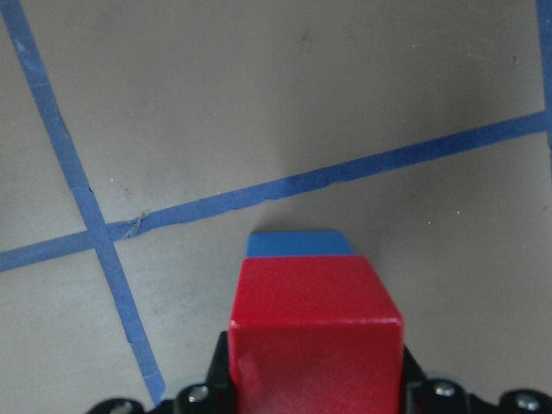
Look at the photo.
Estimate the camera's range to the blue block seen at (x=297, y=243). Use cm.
19.3 centimetres
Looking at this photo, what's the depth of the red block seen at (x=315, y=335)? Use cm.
11.5 centimetres
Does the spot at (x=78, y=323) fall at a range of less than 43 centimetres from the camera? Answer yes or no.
yes
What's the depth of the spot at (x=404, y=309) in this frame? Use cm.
22.4 centimetres
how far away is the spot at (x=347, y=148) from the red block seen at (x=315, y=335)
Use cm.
11.1 centimetres
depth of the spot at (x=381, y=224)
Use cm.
21.1 centimetres
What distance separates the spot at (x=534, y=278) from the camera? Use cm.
22.2 centimetres
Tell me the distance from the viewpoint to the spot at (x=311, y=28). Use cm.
18.7 centimetres
